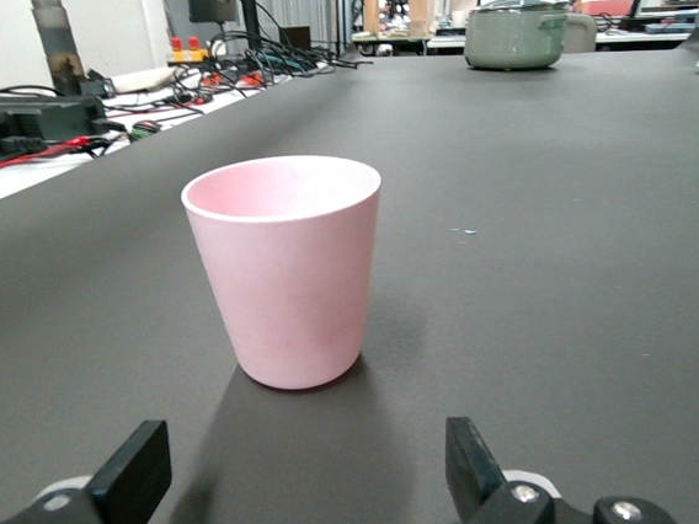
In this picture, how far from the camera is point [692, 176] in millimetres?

~428 mm.

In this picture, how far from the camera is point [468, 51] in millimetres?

~1267 mm.

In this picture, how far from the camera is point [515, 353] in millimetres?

~216 mm.

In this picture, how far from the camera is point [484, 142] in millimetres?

~569 mm.

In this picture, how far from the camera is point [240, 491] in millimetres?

~156 mm.

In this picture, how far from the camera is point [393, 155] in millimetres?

~528 mm.

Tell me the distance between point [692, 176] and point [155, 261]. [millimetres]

~455 mm.

